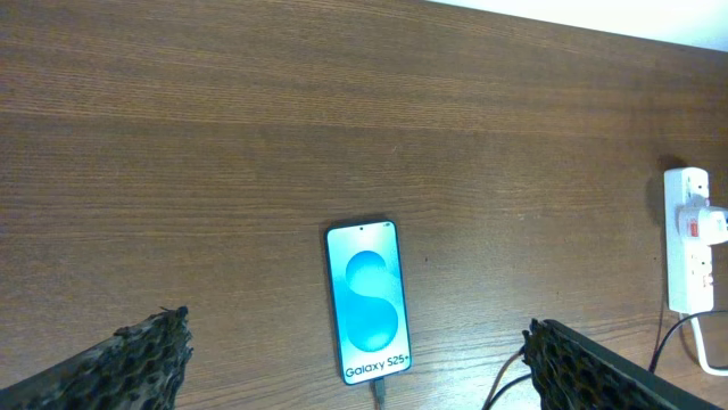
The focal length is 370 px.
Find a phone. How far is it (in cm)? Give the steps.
Position in the image: (362, 245)
Endpoints: (360, 224), (377, 377)
Apparent size = sqrt((377 - 360)^2 + (377 - 224)^2) = 154 px
Actual size: about 15.6 cm
Distance = focal length * actual size / apparent size = 370 * 15.6 / 154 = 37.5 cm
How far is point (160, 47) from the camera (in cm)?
32.7
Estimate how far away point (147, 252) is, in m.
0.318
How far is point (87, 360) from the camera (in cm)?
6.6
